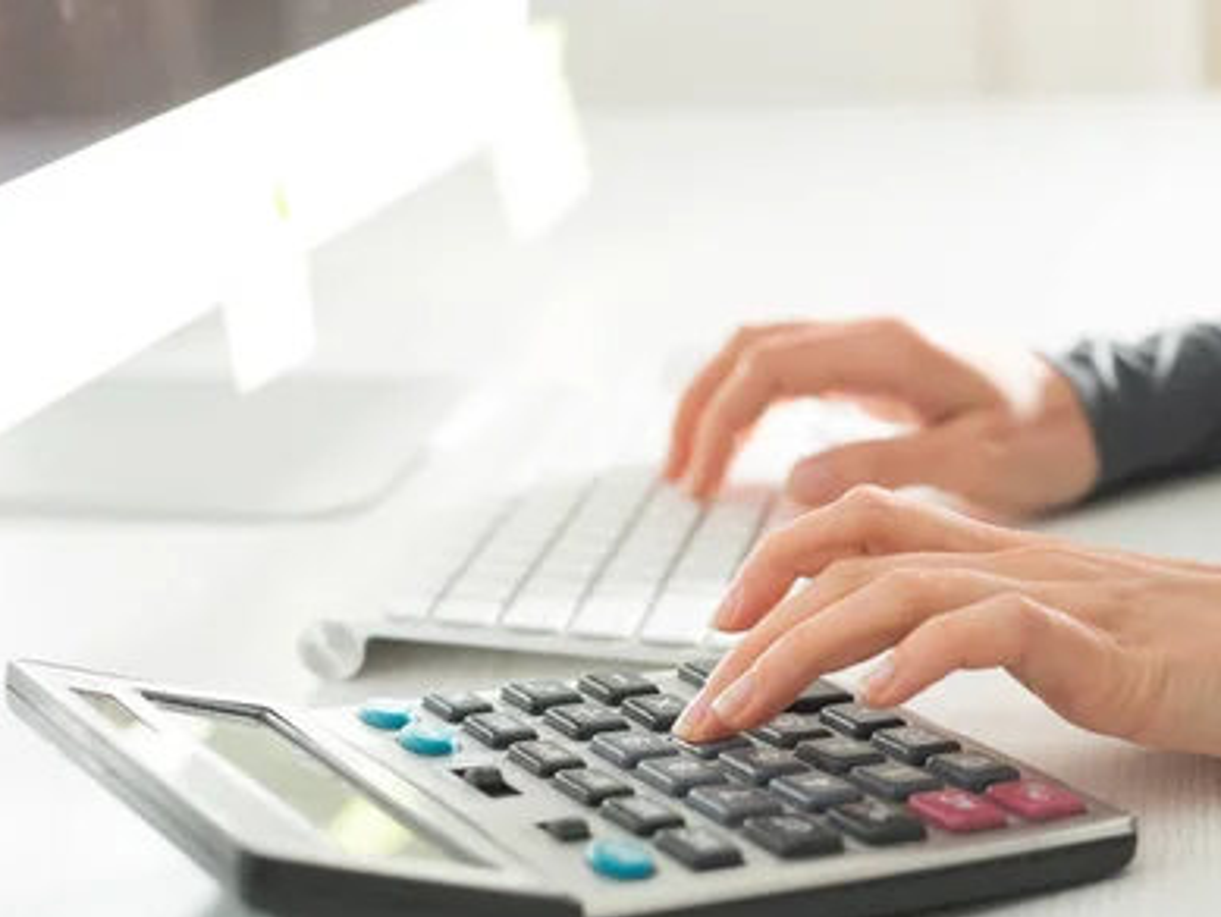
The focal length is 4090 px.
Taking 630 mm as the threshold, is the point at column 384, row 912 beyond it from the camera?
Yes.
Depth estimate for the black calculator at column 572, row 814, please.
Depth: 87 cm.
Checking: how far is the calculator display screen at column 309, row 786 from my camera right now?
I'd say 88 cm.
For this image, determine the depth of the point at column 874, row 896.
86 cm or so.
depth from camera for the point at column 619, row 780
I'd say 90 cm.
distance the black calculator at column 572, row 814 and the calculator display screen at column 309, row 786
About 6 cm, straight-line.
